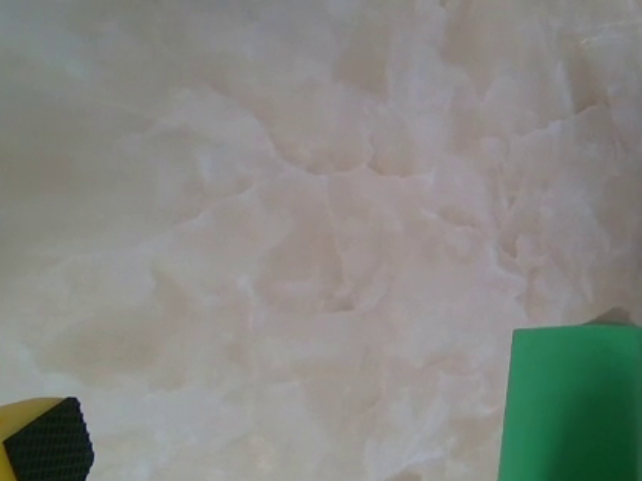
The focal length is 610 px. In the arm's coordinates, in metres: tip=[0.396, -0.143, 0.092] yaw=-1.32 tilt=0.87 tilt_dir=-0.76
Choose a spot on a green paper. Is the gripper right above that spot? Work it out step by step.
Green paper: pixel (593, 387)
Where the gripper would land: (163, 342)
Error right in the image ≈ 0.217 m
Error up in the image ≈ -0.060 m
Image right, in the arm's axes = (cos(yaw), sin(yaw)) = (cos(-1.32), sin(-1.32)) = (0.248, -0.969)
Image up, in the arm's axes = (-sin(yaw), cos(yaw)) = (0.969, 0.248)
Move = error right × image right + error up × image up = 0.217 × (0.248, -0.969) + (-0.060) × (0.969, 0.248) = (-0.004, -0.225) m
New position = tip + move = (0.396, -0.143) + (-0.004, -0.225) = (0.392, -0.368) m
Distance to move = √((-0.004)² + (-0.225)²) = 0.225 m
Lined up (within 0.02 m)? 0.225 ≥ 0.02, so no
